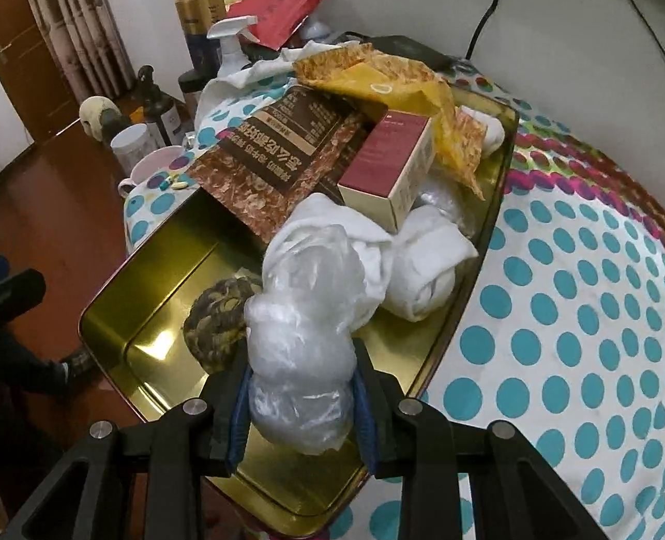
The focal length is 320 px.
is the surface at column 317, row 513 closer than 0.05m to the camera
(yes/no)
no
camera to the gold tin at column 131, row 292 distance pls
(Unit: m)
0.182
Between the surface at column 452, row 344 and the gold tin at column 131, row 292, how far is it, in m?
0.207
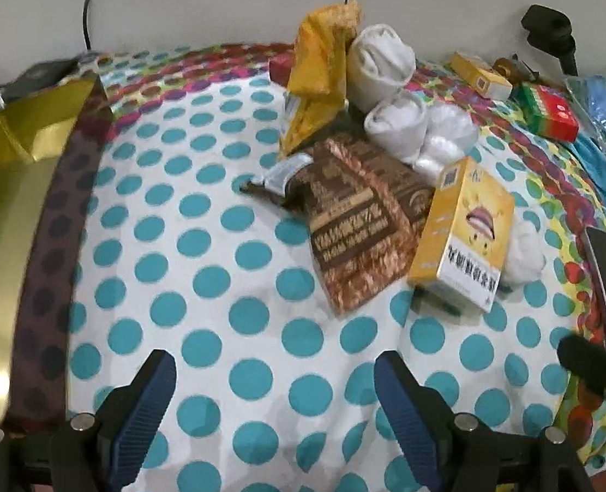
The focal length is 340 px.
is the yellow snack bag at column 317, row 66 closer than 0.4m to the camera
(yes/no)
yes
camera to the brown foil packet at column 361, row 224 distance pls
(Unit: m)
0.197
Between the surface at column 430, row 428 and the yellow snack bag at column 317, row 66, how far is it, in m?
0.212
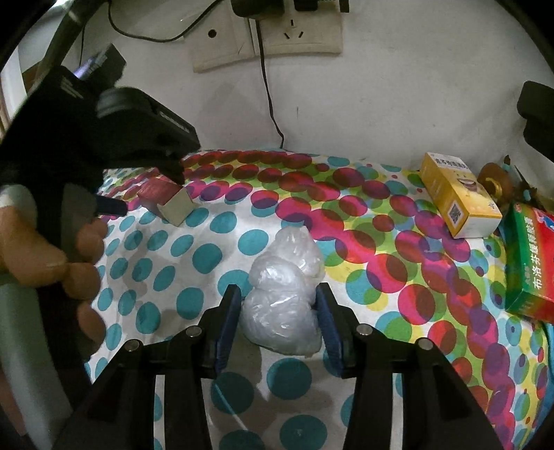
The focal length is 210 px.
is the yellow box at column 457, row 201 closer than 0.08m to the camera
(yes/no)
no
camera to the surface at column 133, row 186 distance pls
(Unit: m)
0.249
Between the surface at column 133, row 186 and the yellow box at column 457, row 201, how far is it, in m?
0.364
